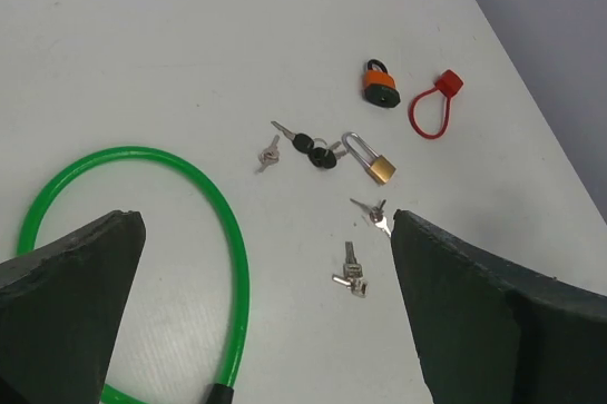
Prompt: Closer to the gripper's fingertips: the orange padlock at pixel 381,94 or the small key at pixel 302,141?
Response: The small key.

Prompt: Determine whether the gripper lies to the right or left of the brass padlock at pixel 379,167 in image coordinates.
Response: Left.

